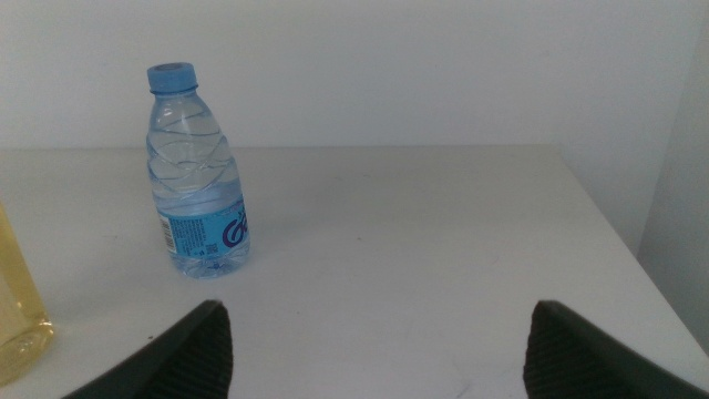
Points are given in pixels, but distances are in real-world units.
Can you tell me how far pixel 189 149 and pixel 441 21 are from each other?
1.144 ft

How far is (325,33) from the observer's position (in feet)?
1.93

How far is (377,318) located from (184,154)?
0.18m

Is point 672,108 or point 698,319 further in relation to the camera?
point 672,108

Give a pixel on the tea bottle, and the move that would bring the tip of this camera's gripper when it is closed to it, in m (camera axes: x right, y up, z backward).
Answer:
(17,299), offset (-0.219, -0.032, -0.198)

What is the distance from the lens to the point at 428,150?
634 mm

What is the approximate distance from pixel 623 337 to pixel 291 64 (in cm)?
45.2

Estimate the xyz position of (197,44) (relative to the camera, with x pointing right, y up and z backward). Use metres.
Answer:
(-0.187, 0.184, -0.602)

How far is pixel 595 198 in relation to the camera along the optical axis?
671 millimetres

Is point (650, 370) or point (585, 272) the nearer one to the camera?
point (650, 370)

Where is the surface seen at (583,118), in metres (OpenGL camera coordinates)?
(0.282, 0.100, -0.620)

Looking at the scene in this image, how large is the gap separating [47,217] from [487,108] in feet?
1.65

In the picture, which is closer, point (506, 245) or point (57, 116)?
point (506, 245)

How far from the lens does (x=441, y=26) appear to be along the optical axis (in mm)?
576

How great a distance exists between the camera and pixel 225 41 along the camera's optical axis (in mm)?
598

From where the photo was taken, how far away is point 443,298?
375 millimetres

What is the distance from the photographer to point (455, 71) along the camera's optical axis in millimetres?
601

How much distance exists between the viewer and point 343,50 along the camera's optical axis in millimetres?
596
